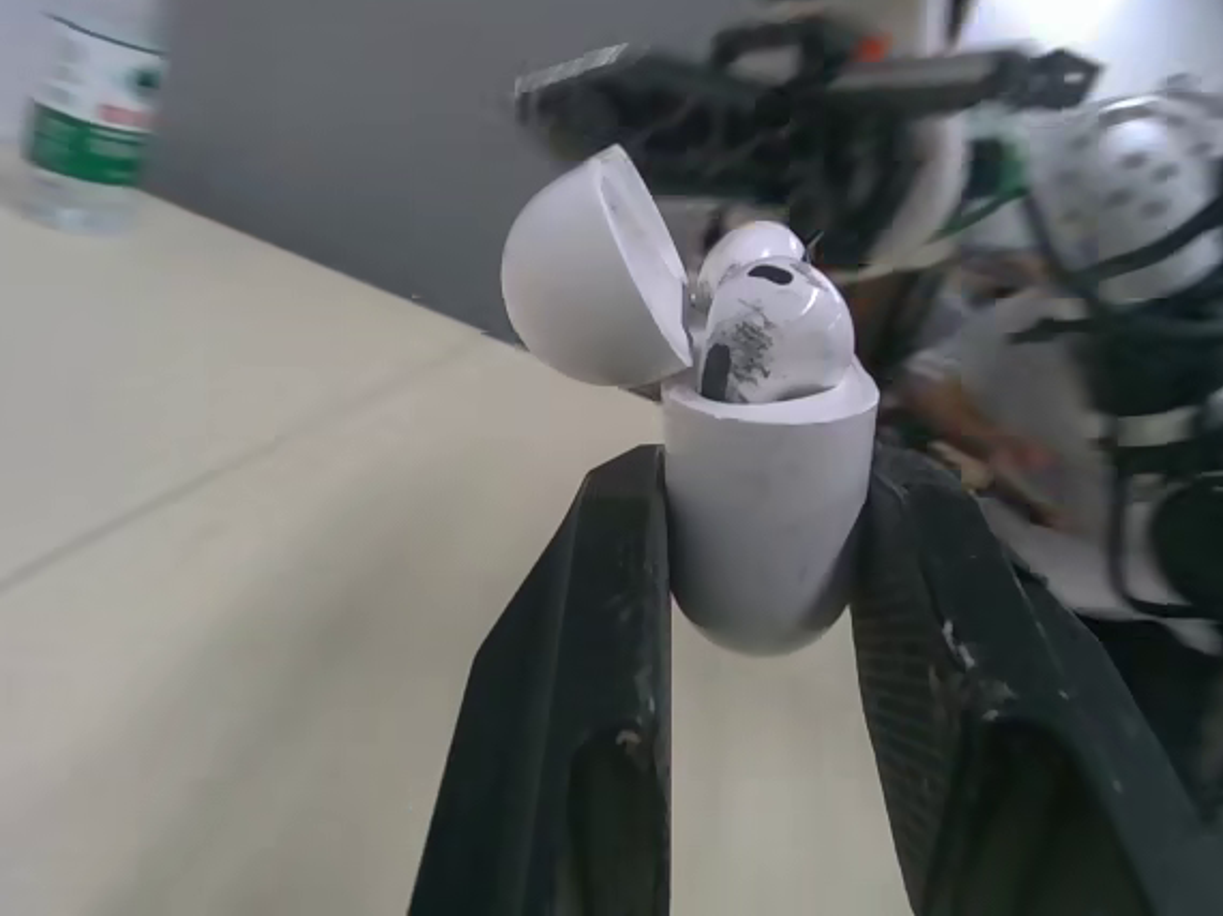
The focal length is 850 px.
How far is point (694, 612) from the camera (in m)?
0.084
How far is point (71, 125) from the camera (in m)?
0.517
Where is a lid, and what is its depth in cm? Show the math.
Location: (584, 273)
Edge pixels: (546, 188), (644, 384)
Apparent size = √((644 - 546)² + (384 - 188)²) = 219 px
Physical size ≈ 2.0 cm
Depth = focal length × physical size / apparent size = 850 × 2.0 / 219 = 7.8 cm
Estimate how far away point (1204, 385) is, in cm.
30.0
